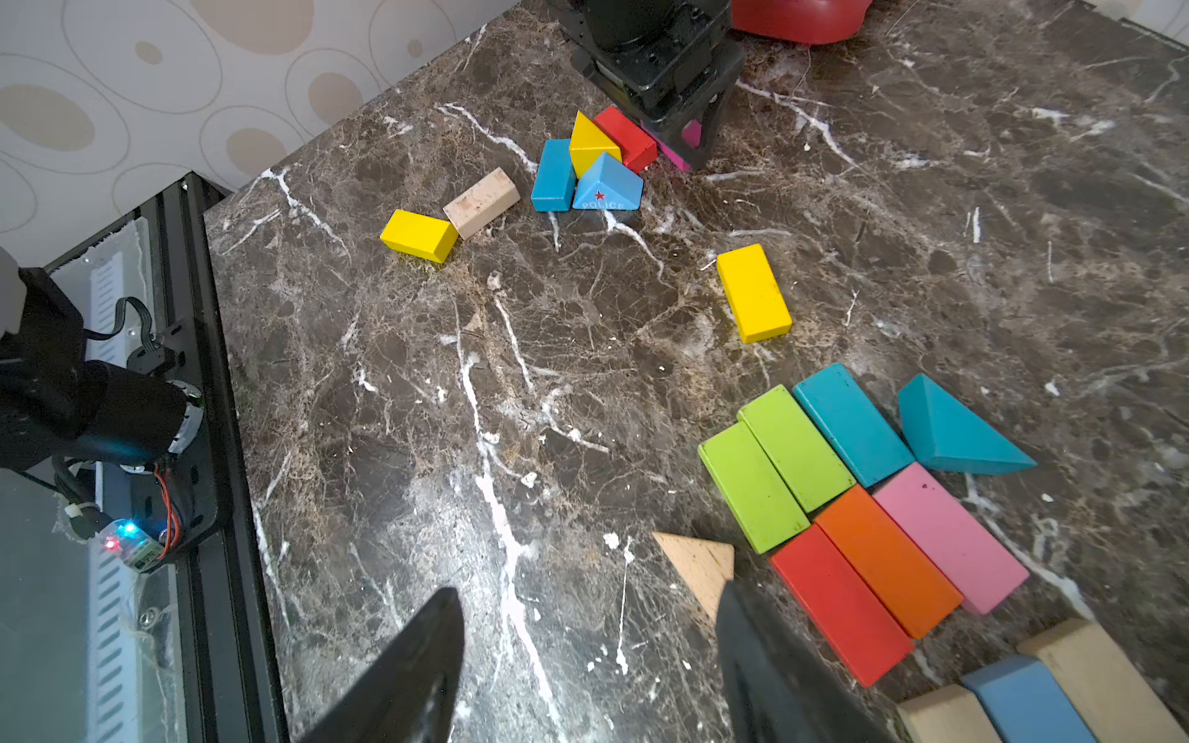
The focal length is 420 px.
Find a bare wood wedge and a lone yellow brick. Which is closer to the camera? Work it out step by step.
Bare wood wedge: at (698, 565), depth ≈ 20.5 cm
Lone yellow brick: at (752, 292), depth ≈ 26.6 cm
Compare the depths: 20.5 < 26.6
Answer: bare wood wedge
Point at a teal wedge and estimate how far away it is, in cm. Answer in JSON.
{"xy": [952, 431], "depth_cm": 20.1}
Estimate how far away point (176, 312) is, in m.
0.397
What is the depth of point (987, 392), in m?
0.231
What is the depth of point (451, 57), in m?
0.455
